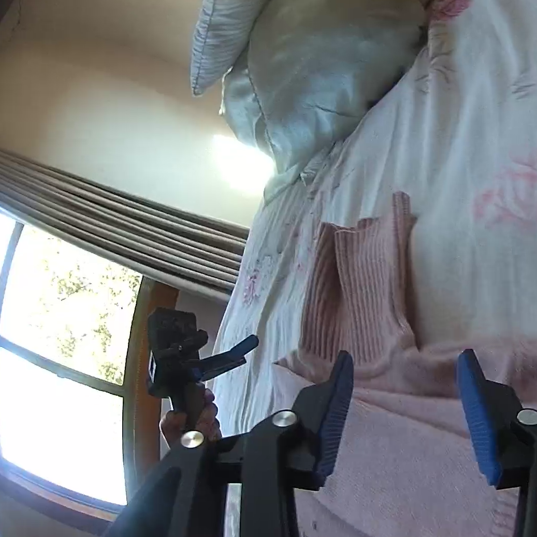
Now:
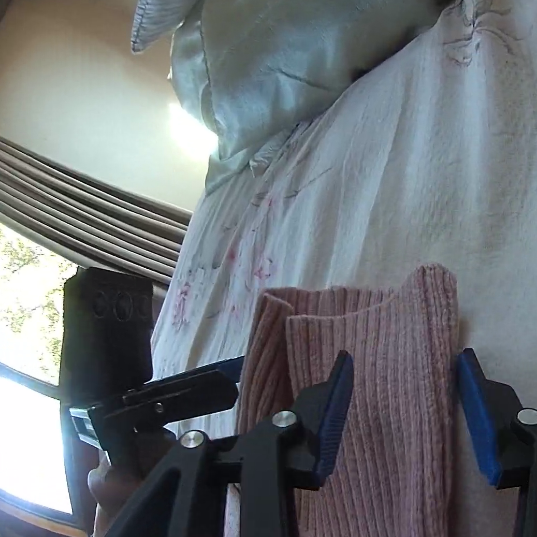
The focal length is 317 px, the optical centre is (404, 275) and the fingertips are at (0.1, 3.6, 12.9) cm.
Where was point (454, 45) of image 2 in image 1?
[422, 80]
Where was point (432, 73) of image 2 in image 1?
[409, 101]
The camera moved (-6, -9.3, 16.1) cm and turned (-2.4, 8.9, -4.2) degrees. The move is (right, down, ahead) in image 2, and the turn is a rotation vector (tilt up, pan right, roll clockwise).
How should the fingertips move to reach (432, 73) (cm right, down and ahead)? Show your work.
Same point in image 1: (409, 101)
Lens distortion: significant, but it mostly cancels in the depth
Without the rotation = (409, 101) rotated by (2.4, -8.9, 4.2) degrees = (373, 81)
Parallax in x = 373 - 432 = -59 px
Pixels from centre = 373 - 404 = -31 px
Depth = (focal length * move right - pixels from centre * move ahead) / parallax = (317 * (-6) - (-31) * 16.1) / (-59) = (-1902 - (-499.1)) / (-59) = -1402.9 / (-59) = 23.8 cm
Right of the camera ≈ 2.5 cm
Down from the camera ≈ -17.8 cm
From the fingertips = (right, down, depth) - fingertips = (2.5, -17.8, 23.8) - (0.1, 3.6, 12.9) = (2.4, -21.4, 10.9) cm
If I closed now, would that point be between the fingertips? no
